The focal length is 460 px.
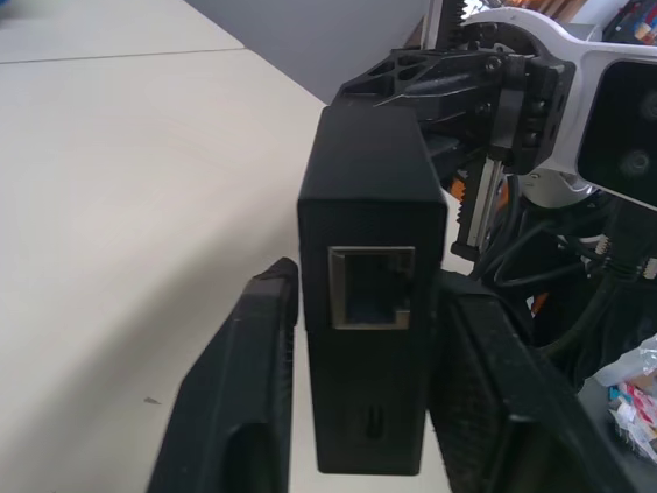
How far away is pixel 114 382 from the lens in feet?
0.588

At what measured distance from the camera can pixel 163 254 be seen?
0.247 meters

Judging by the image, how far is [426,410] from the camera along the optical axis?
3.33 inches

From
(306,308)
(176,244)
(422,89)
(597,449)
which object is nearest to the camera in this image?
(597,449)

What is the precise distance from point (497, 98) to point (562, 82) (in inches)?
0.80

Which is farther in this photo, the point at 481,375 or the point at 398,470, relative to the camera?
the point at 398,470

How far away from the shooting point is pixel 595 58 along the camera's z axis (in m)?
0.143

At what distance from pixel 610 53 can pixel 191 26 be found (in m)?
0.533

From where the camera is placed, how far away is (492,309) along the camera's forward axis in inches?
3.01

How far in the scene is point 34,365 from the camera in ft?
0.546

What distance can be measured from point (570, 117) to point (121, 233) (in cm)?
21.2

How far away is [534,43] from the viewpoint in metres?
0.159

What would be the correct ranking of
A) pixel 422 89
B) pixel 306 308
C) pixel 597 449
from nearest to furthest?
pixel 597 449 < pixel 306 308 < pixel 422 89

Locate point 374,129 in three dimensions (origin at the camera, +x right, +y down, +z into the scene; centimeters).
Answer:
(0.9, -2.3, 9.0)

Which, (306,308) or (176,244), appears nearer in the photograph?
(306,308)

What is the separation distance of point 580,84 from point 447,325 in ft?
0.370

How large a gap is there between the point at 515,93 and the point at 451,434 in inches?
4.22

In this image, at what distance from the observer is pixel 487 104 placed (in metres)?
0.139

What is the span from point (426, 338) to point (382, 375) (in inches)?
0.43

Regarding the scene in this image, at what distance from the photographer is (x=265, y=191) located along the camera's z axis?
1.180 feet

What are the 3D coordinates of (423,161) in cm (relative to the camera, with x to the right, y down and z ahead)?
(1.6, -1.5, 8.0)

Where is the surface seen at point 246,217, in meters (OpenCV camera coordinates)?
(-0.057, -0.020, 0.319)
